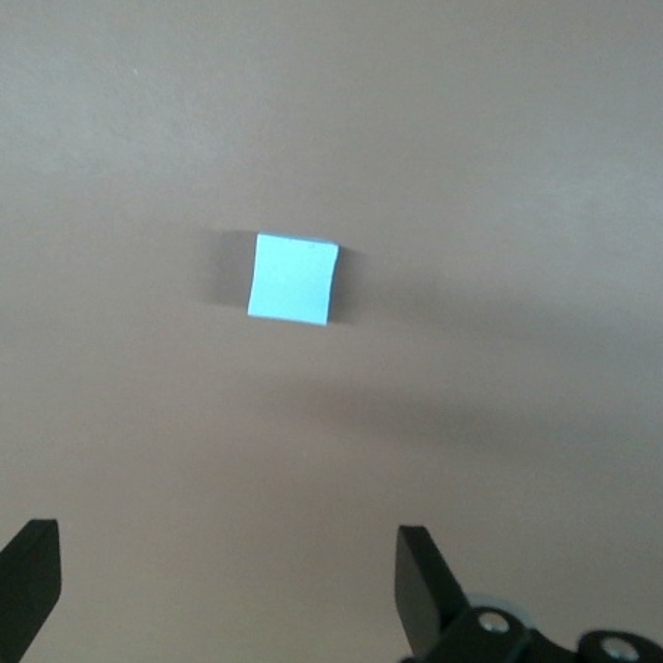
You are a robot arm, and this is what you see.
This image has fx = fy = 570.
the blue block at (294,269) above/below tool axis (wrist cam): Up 0.09m.
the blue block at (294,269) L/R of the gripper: Right.
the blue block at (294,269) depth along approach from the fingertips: 0.26m.
